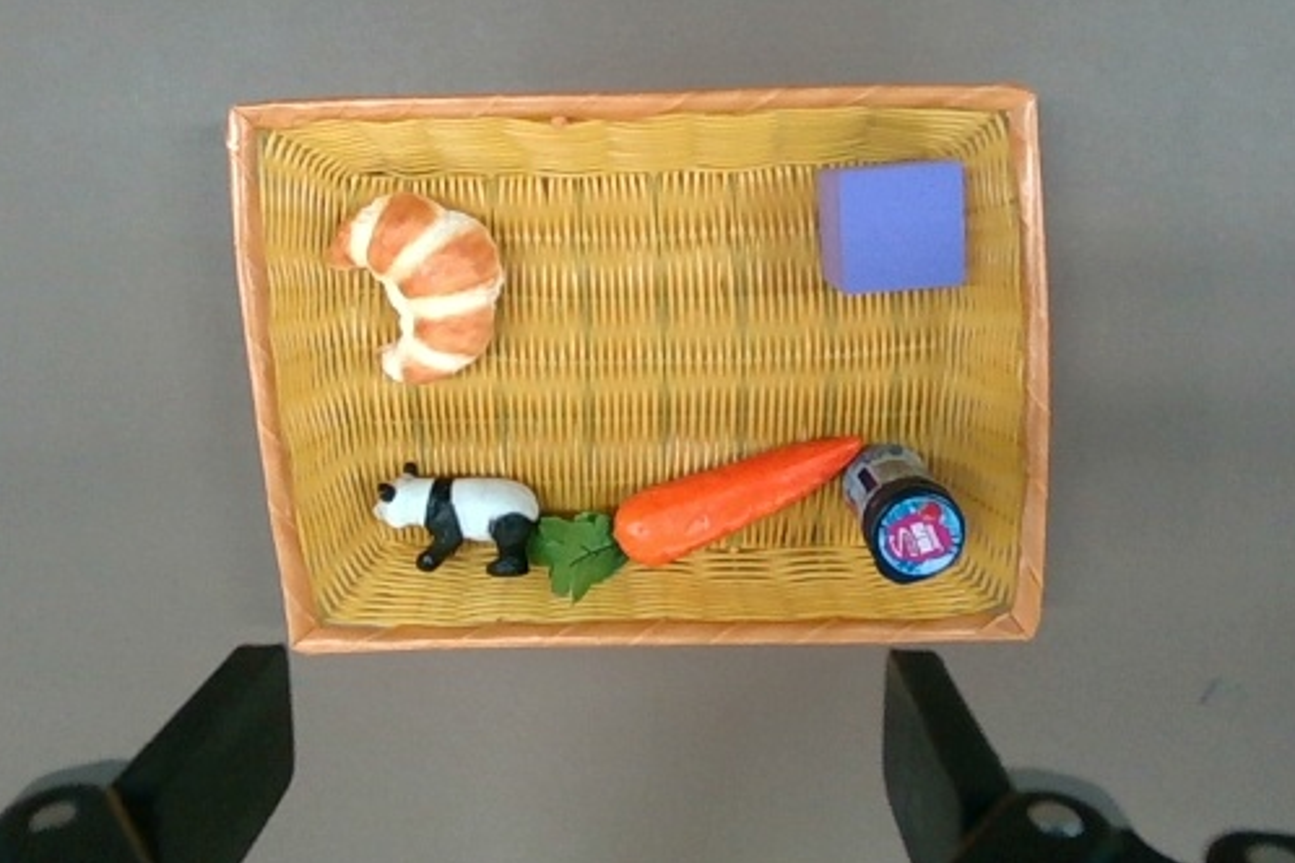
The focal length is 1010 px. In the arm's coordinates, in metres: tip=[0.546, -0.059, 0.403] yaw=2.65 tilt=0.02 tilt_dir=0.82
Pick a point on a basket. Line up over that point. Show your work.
Basket: at (674, 341)
Going straight down, the gripper lands at: (637, 359)
Error right in the picture ≈ 0.021 m
Error up in the picture ≈ 0.009 m
Picture right, in the arm's axes = (cos(yaw), sin(yaw)) = (cos(2.65), sin(2.65)) = (-0.882, 0.472)
Picture up, in the arm's axes = (-sin(yaw), cos(yaw)) = (-0.472, -0.882)
Move = error right × picture right + error up × picture up = 0.021 × (-0.882, 0.472) + 0.009 × (-0.472, -0.882) = (-0.023, 0.002) m
Goal = tip + move = (0.546, -0.059) + (-0.023, 0.002) = (0.523, -0.057) m
Length of the move = √((-0.023)² + 0.002²) = 0.023 m
Lined up before moving (within 0.02 m)? 0.023 ≥ 0.02, so no
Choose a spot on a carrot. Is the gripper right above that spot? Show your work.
Carrot: at (698, 510)
Going straight down, the gripper lands at: (637, 359)
Error right in the picture ≈ 0.032 m
Error up in the picture ≈ -0.079 m
Picture right, in the arm's axes = (cos(yaw), sin(yaw)) = (cos(2.65), sin(2.65)) = (-0.882, 0.472)
Picture up, in the arm's axes = (-sin(yaw), cos(yaw)) = (-0.472, -0.882)
Move = error right × picture right + error up × picture up = 0.032 × (-0.882, 0.472) + (-0.079) × (-0.472, -0.882) = (0.009, 0.085) m
Goal = tip + move = (0.546, -0.059) + (0.009, 0.085) = (0.555, 0.026) m
Length of the move = √(0.009² + 0.085²) = 0.085 m
Lined up (within 0.02 m)? 0.085 ≥ 0.02, so no
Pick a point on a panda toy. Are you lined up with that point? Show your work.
Panda toy: at (477, 510)
Going straight down, the gripper lands at: (637, 359)
Error right in the picture ≈ -0.088 m
Error up in the picture ≈ -0.078 m
Picture right, in the arm's axes = (cos(yaw), sin(yaw)) = (cos(2.65), sin(2.65)) = (-0.882, 0.472)
Picture up, in the arm's axes = (-sin(yaw), cos(yaw)) = (-0.472, -0.882)
Move = error right × picture right + error up × picture up = -0.088 × (-0.882, 0.472) + (-0.078) × (-0.472, -0.882) = (0.114, 0.027) m
Goal = tip + move = (0.546, -0.059) + (0.114, 0.027) = (0.660, -0.032) m
Length of the move = √(0.114² + 0.027²) = 0.117 m
Lined up (within 0.02 m)? 0.117 ≥ 0.02, so no
